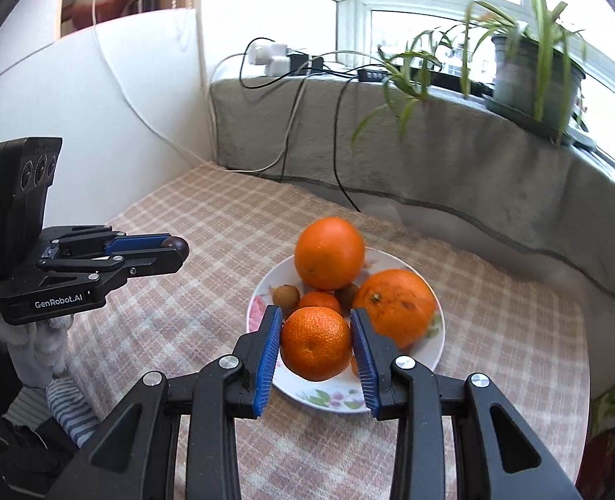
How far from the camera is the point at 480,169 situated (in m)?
0.26

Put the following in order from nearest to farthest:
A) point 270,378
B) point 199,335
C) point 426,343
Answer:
point 270,378
point 426,343
point 199,335

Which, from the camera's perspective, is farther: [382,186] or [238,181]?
[238,181]

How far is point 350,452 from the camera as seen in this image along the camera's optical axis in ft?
0.49

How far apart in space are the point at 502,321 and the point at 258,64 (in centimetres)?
54.5

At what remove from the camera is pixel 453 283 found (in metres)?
0.28

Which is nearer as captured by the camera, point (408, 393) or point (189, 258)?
point (408, 393)

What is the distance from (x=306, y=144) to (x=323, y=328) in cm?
36.1

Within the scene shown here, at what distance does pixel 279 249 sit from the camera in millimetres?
328

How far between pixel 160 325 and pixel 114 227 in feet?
0.91

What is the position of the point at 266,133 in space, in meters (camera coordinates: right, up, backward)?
(-0.077, 0.216, -0.438)

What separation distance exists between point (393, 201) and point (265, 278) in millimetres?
237

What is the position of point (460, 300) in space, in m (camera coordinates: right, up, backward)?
(0.179, -0.059, -0.257)

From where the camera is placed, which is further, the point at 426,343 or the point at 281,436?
the point at 426,343

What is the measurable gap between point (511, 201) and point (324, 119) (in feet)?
0.96

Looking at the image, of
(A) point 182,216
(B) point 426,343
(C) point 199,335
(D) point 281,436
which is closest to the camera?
(D) point 281,436

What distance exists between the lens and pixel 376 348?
0.09m

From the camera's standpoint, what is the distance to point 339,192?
0.42 meters

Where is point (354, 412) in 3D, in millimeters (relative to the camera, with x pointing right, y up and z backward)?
(32, -114, -151)

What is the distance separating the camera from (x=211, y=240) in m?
0.35

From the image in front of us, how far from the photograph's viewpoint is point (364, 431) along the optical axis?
6.38 inches

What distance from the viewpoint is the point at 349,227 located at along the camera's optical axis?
232 millimetres

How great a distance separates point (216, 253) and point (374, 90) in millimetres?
306
